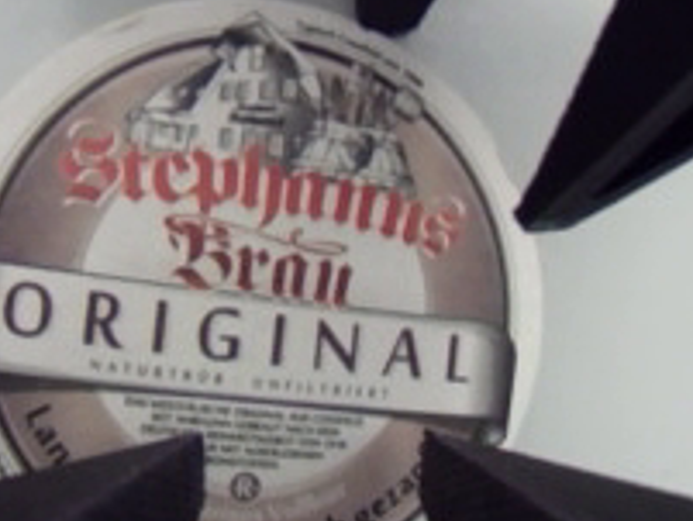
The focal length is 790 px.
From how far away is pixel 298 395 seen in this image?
0.120 meters

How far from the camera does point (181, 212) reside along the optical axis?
11.6 cm

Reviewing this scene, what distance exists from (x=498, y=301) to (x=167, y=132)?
0.204ft

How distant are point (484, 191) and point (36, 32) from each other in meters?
0.079

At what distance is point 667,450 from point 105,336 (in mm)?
110

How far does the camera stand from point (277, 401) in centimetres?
11.9

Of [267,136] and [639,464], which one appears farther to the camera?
[639,464]

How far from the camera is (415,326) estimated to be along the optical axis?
0.127 m

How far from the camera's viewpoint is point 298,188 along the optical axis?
123 mm

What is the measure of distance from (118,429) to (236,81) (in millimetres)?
57

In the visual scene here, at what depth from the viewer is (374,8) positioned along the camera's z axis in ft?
0.408

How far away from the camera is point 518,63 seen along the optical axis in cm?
14.1

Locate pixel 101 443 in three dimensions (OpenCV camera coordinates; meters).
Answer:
(-0.036, 0.027, 0.110)

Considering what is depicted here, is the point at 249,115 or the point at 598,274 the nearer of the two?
the point at 249,115

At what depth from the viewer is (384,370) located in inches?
4.92

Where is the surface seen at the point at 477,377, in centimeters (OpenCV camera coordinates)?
(2.2, 2.0, 13.1)

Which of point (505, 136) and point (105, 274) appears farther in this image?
point (505, 136)
